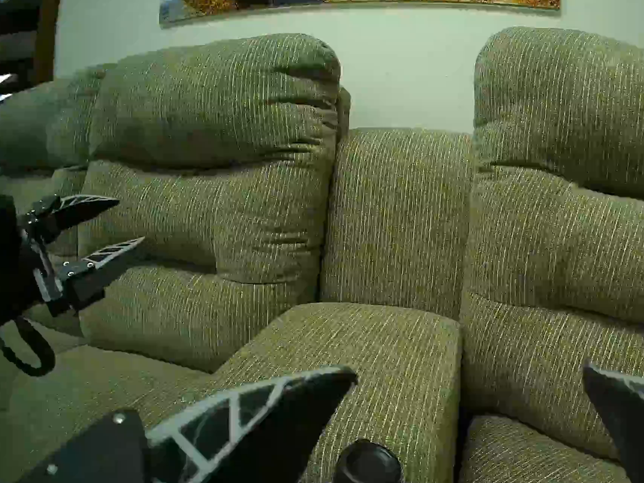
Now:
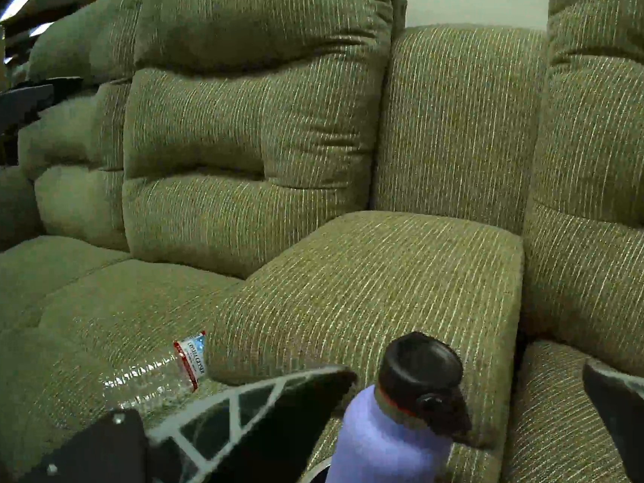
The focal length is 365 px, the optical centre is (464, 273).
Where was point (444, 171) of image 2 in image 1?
[387, 263]
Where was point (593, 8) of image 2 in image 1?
[509, 127]
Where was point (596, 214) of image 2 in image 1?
[520, 301]
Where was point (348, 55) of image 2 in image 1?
[297, 162]
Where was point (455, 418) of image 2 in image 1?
out of view
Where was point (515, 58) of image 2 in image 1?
[447, 162]
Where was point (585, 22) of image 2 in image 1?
[503, 138]
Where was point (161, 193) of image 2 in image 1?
[115, 283]
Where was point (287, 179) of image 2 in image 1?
[238, 275]
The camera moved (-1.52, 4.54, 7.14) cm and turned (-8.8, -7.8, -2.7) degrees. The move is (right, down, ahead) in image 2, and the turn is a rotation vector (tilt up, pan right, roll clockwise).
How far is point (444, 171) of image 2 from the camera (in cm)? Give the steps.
Match in image 1: (387, 263)
Lens distortion: small
Without the rotation = (387, 263) rotated by (8.8, 7.8, 2.7) degrees = (439, 204)
Disparity in y = 204 − 171 = 33 px
Pixels from centre = 204 − 273 = -69 px
Depth = (focal length × move down − pixels from centre × move ahead) ÷ disparity = (365 × 4.54 − (-69) × 7.14) ÷ 33 = (1657.1 − (-492.66)) ÷ 33 = 2149.76 ÷ 33 = 65.1 cm
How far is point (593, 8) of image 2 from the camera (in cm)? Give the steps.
Match in image 1: (509, 127)
Lens distortion: too large to triangulate
Depth ≈ 46.4 cm
